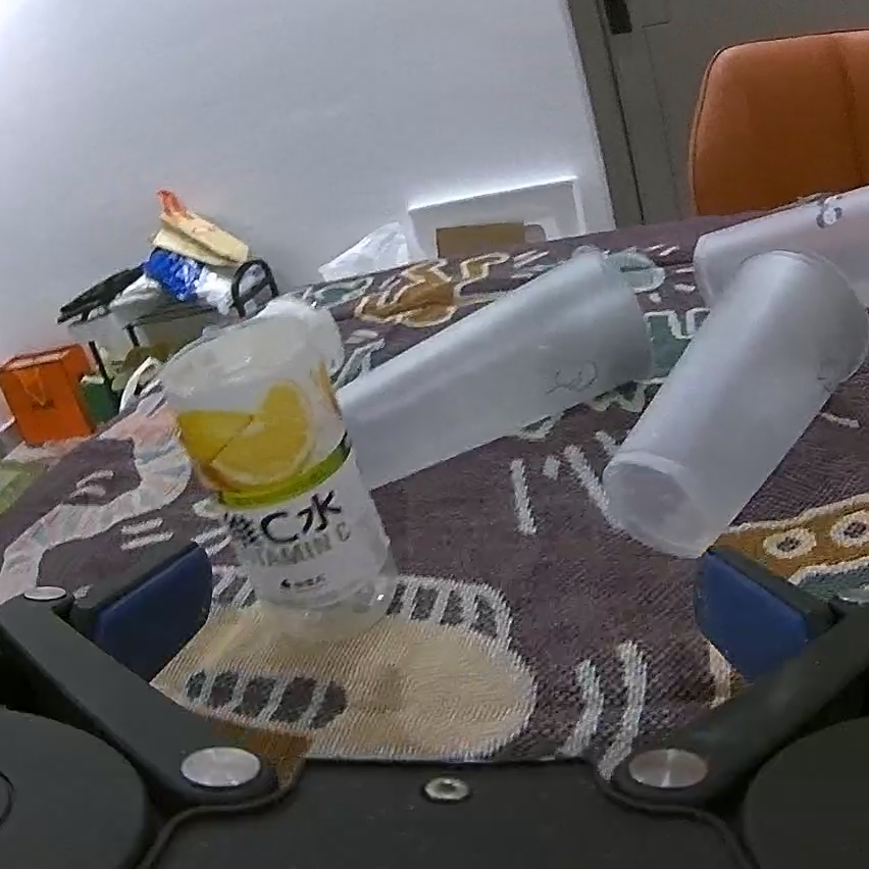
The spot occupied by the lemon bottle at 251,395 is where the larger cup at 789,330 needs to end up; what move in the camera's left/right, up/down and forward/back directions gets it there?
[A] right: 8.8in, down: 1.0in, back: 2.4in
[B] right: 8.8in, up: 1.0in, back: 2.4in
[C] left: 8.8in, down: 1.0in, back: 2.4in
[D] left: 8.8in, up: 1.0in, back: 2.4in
C
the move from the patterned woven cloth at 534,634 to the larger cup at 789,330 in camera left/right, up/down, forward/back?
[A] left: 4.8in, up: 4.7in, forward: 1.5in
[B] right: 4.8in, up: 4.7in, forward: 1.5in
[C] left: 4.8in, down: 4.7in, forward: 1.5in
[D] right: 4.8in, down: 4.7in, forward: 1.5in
B
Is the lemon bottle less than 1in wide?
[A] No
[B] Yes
A
